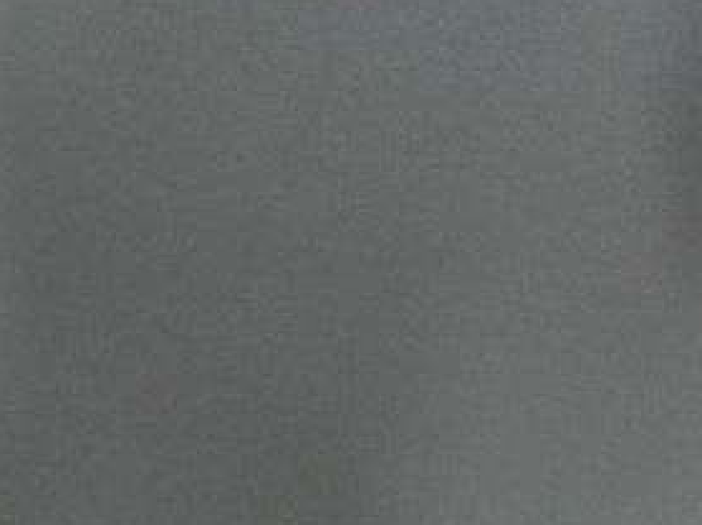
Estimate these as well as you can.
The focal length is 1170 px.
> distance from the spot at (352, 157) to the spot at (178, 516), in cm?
8.2
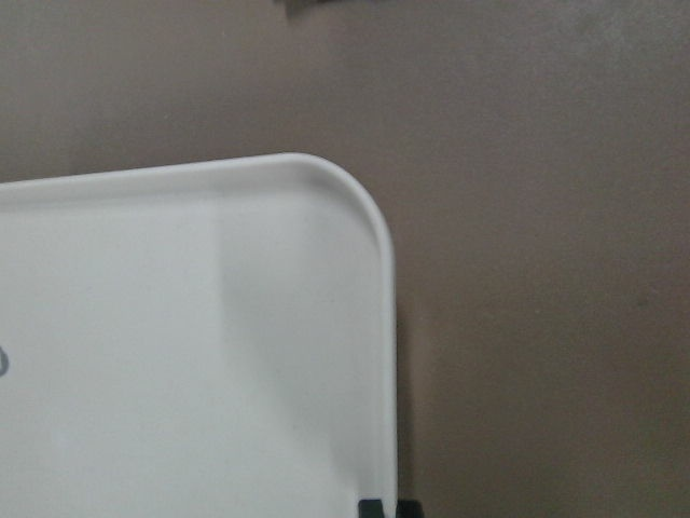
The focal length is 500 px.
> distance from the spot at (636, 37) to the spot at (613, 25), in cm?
1.0
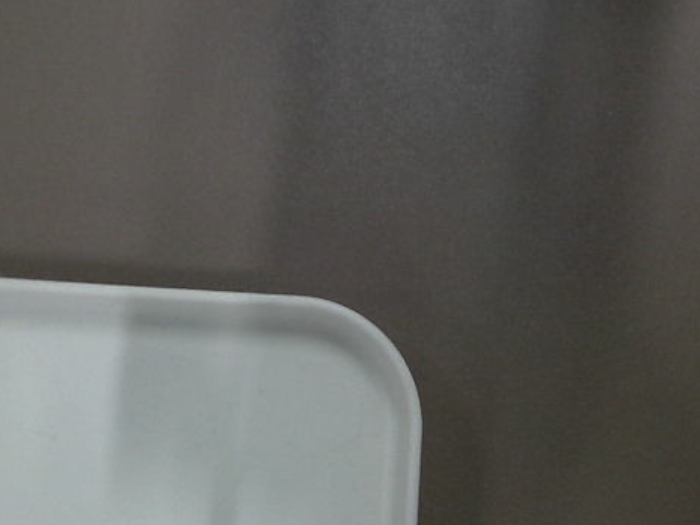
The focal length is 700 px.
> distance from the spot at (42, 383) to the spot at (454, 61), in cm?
15.4
